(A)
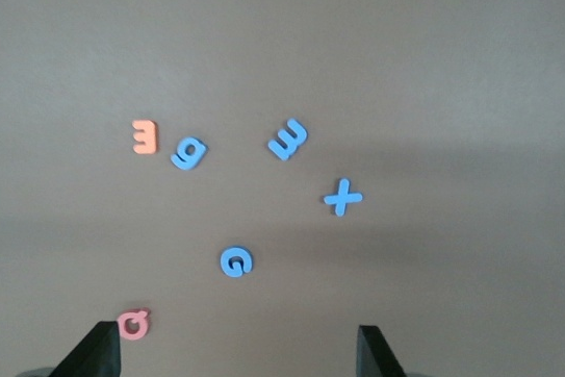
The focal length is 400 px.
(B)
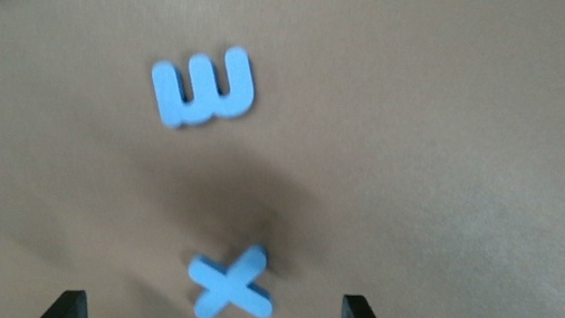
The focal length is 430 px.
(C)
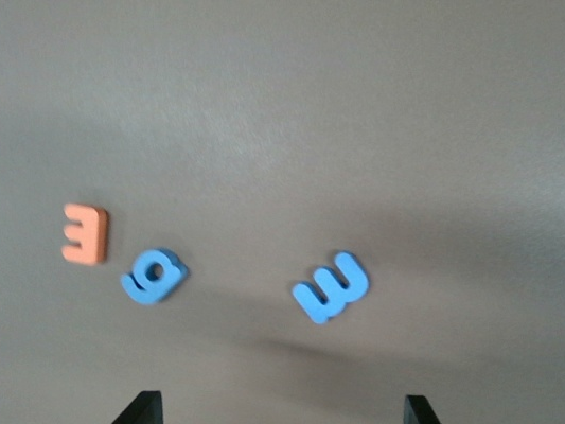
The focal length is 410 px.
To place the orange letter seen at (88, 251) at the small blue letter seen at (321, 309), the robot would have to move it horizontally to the right in the image.
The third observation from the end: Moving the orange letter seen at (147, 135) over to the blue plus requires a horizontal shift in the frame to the right.
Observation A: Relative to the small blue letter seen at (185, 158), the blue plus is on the right in the image.
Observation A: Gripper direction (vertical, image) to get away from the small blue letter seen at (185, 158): down.
